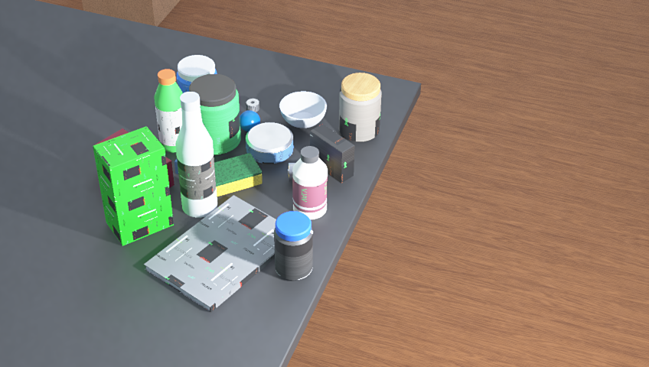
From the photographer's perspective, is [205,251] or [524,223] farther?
[524,223]

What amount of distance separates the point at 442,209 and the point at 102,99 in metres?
1.027

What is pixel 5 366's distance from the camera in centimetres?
156.2

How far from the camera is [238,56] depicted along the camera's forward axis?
7.084 ft

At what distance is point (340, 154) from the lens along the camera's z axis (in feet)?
6.003

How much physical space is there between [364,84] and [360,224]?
83.4 cm

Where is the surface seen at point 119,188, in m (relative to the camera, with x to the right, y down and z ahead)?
(-0.322, 0.008, 1.672)

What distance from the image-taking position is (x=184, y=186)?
1763mm

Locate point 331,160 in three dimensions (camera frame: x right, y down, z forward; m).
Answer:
(0.013, -0.039, 1.859)

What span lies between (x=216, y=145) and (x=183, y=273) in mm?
303

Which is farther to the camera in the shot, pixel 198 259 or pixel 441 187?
pixel 441 187

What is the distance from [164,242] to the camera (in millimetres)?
1757

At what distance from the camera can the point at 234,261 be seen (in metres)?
1.710

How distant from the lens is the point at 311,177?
5.720 ft

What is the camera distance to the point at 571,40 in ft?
10.895

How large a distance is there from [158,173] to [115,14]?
178.4 cm

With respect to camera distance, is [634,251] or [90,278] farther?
[634,251]
